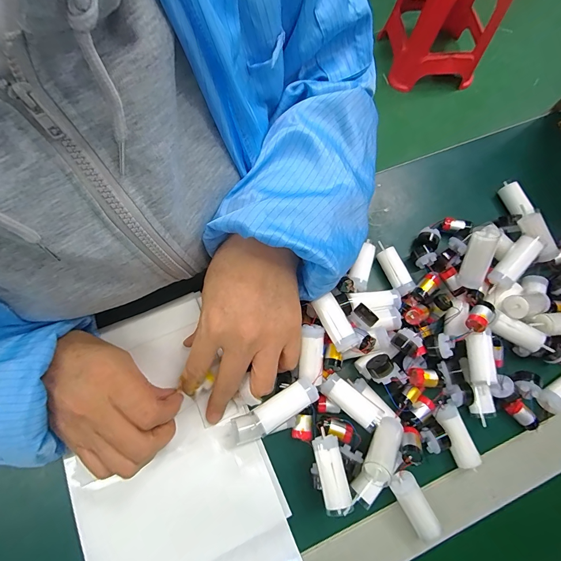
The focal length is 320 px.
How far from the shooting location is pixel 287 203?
0.231 metres

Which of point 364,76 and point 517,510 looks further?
point 517,510

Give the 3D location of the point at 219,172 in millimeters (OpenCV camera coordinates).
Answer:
(-44, -78, 235)

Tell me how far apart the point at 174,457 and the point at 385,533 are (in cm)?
18.9

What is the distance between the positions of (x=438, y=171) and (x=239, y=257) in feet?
1.034

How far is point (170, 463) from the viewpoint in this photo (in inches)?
10.91

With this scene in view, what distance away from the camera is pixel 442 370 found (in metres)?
0.289

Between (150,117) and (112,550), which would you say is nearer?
(150,117)

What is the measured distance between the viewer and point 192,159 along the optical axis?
219 millimetres

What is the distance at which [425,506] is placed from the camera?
256mm

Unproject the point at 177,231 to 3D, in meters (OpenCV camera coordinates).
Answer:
(-0.070, -0.033, 0.222)

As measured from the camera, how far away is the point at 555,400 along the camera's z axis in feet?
0.961

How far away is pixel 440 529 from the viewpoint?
0.259m

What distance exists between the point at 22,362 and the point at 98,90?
18.7 centimetres

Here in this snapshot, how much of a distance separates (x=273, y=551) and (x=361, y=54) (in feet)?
1.392

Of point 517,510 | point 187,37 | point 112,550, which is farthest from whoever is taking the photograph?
point 517,510

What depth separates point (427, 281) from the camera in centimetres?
31.0

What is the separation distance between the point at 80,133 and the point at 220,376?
0.597 feet

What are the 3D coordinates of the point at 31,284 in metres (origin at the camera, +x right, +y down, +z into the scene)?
(-0.153, 0.002, 0.200)

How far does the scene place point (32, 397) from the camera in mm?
222

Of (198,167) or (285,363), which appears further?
(285,363)

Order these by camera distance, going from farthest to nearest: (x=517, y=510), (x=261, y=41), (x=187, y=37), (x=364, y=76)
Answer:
1. (x=517, y=510)
2. (x=364, y=76)
3. (x=261, y=41)
4. (x=187, y=37)

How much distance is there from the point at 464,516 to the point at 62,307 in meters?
0.358
